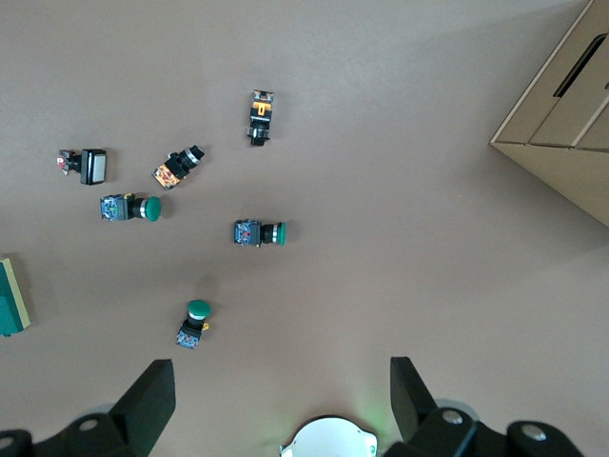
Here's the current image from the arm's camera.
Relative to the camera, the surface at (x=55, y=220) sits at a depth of 572 millimetres.
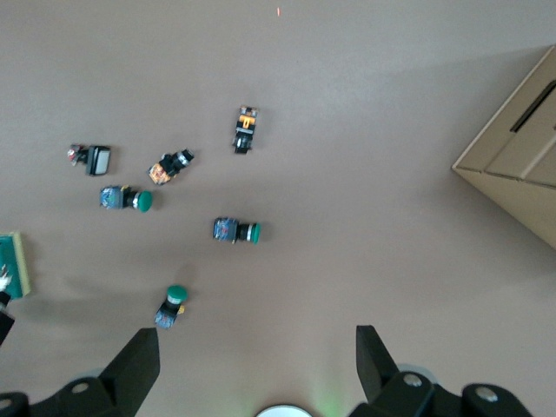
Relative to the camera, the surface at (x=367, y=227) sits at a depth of 604 millimetres.
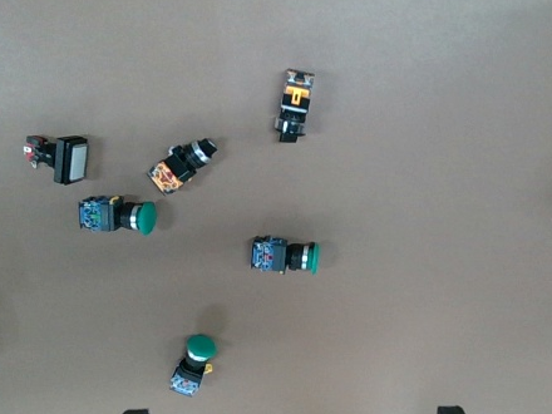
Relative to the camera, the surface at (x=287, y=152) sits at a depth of 563 millimetres.
